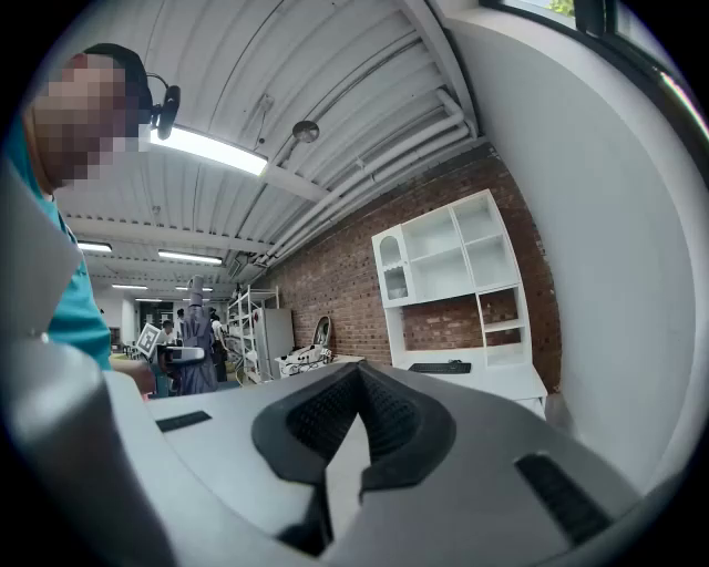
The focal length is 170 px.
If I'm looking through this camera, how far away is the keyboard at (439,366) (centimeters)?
Approximately 107.4 cm.

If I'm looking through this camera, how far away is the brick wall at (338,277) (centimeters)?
Approximately 223.8 cm.

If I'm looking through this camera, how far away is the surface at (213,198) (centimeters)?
Approximately 175.9 cm.

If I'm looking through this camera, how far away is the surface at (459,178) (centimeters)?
Approximately 125.3 cm.

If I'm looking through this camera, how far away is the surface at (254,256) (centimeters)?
Approximately 357.9 cm.

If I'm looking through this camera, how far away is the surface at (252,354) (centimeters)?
Approximately 283.3 cm.

